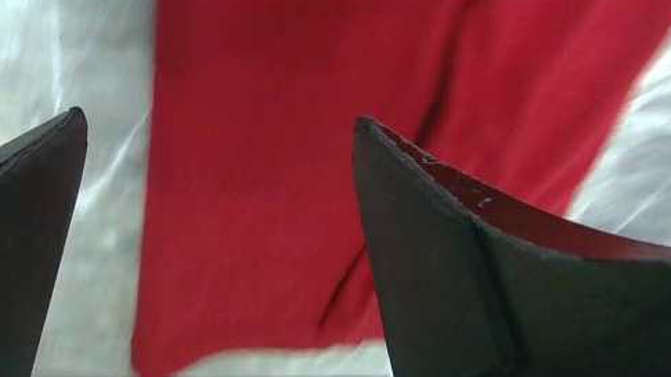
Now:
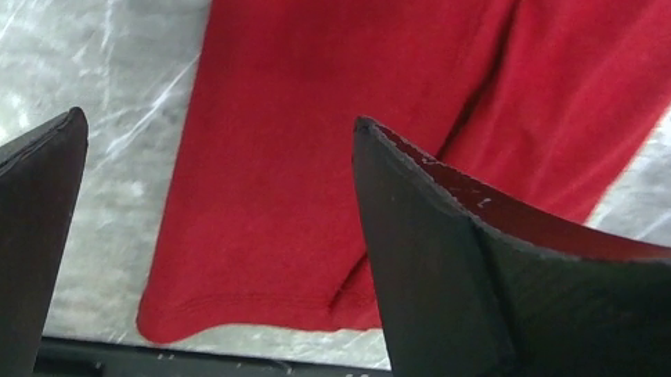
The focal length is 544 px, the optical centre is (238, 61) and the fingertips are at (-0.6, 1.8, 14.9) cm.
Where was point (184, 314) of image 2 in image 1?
[176, 346]
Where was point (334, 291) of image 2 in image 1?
[322, 309]
